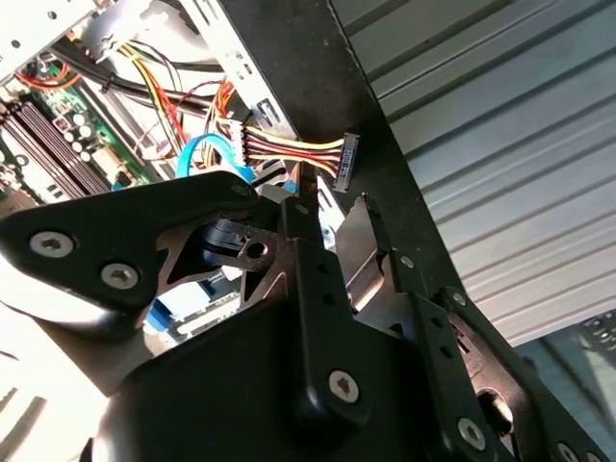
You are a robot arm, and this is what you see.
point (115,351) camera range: 0.068 metres.
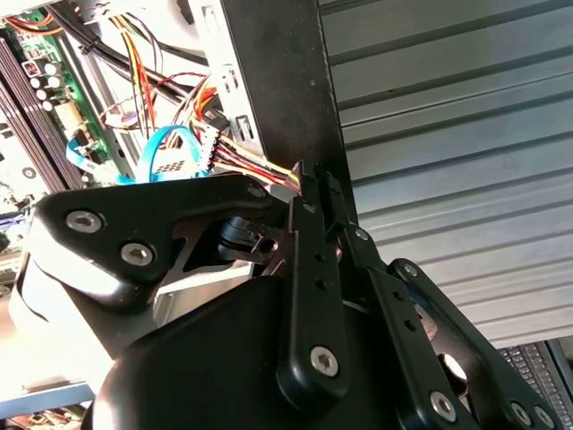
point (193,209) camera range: 0.094 metres.
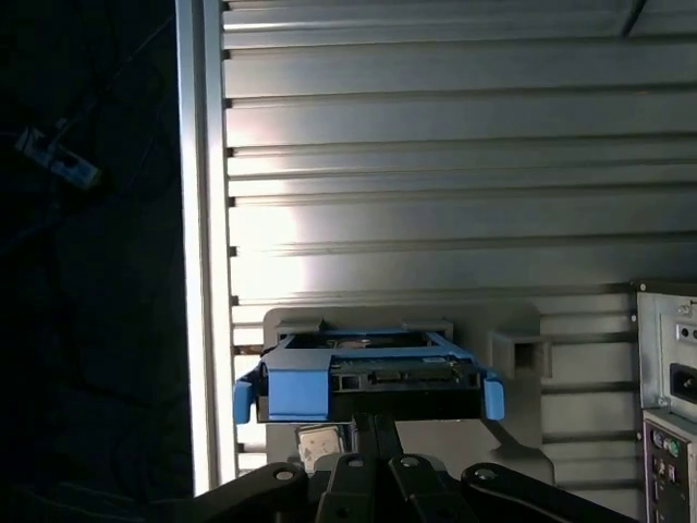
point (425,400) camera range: 0.190 metres.
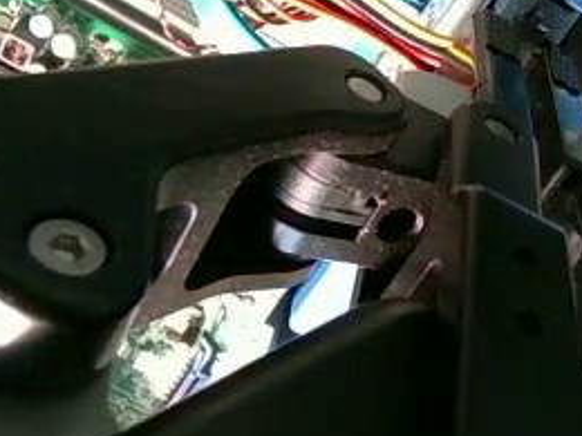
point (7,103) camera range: 0.088 metres.
